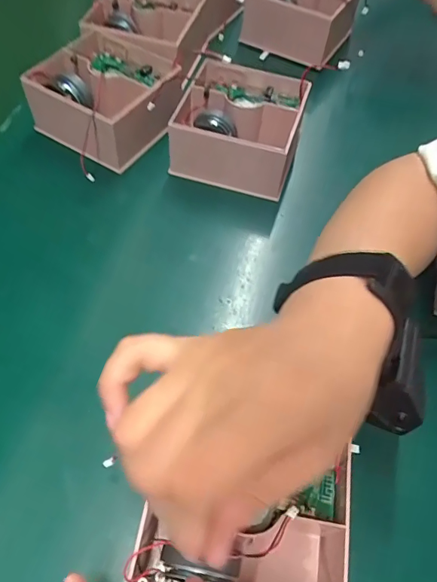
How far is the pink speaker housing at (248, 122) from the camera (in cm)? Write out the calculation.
Opposite edges: (169, 120), (296, 150)
Real size: about 11.8 cm
Size in pixels = sqrt((296 - 169)^2 + (150 - 120)^2) = 130 px
Focal length: about 440 px
Depth = focal length * real size / size in pixels = 440 * 11.8 / 130 = 39.9 cm
